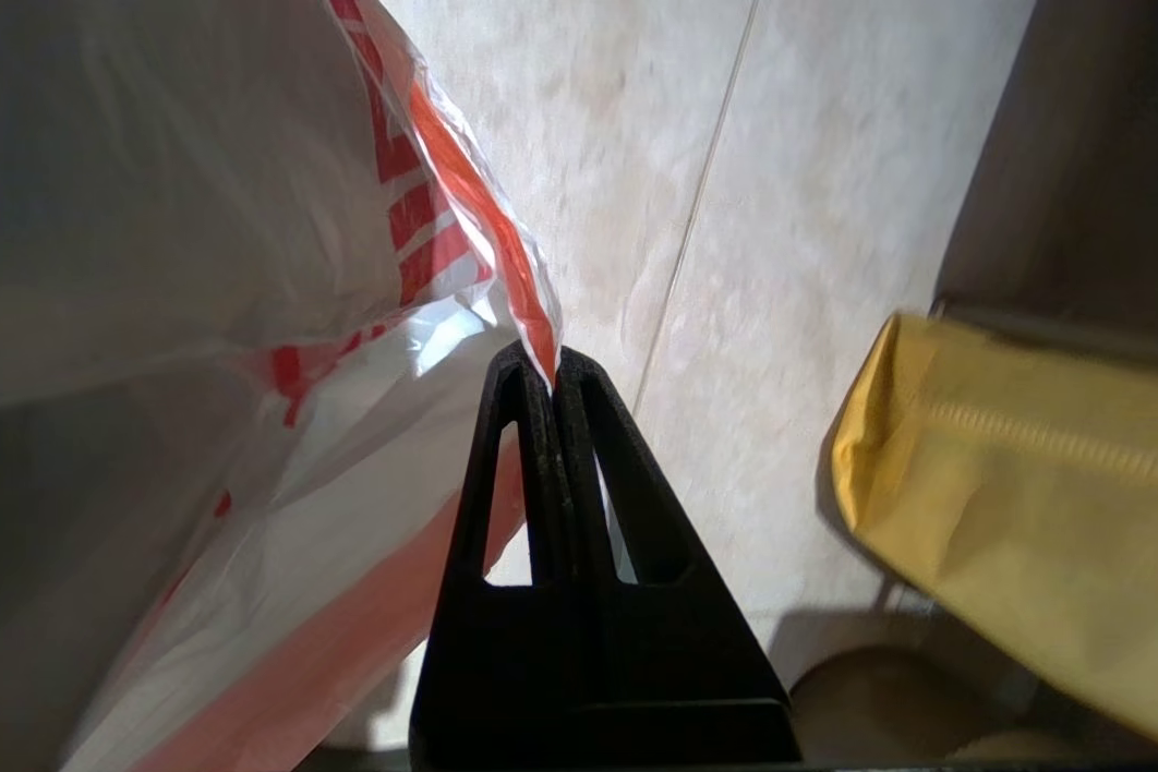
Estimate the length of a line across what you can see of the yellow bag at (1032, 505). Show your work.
Real size ≈ 17.2 cm
Edge pixels: (999, 645), (1069, 354)
Size in pixels = √((1069 − 999)² + (645 − 354)²) = 299 px
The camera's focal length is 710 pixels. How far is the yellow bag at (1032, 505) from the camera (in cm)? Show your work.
Distance = focal length × real size ÷ size in pixels = 710 × 17.2 ÷ 299 = 40.8 cm
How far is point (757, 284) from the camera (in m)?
0.419
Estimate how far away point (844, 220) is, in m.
0.431
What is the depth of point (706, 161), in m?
0.384
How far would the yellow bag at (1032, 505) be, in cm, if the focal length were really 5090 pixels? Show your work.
Distance = focal length × real size ÷ size in pixels = 5090 × 17.2 ÷ 299 = 292.8 cm
